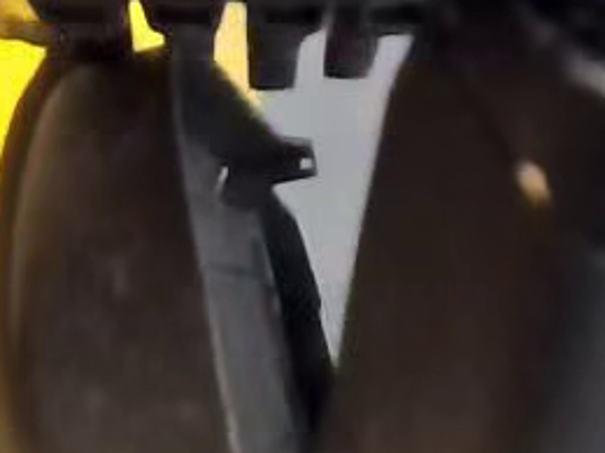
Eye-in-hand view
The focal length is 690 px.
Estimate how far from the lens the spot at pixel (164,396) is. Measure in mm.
Around 121 mm

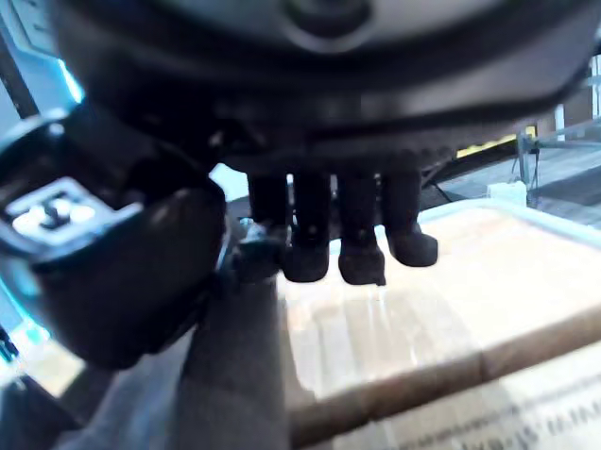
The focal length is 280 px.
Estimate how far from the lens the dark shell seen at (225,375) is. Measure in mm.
Around 74 mm

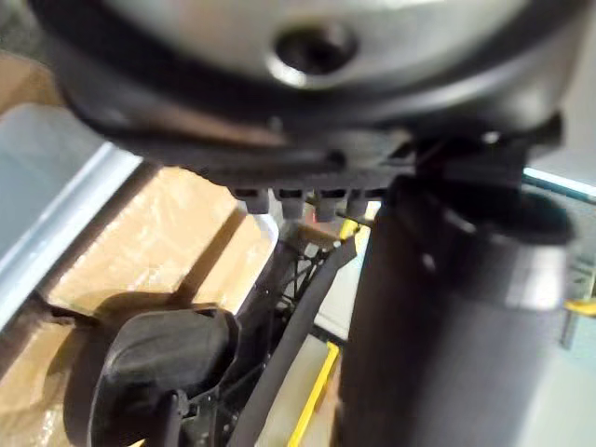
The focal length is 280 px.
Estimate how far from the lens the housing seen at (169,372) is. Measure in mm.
Around 391 mm

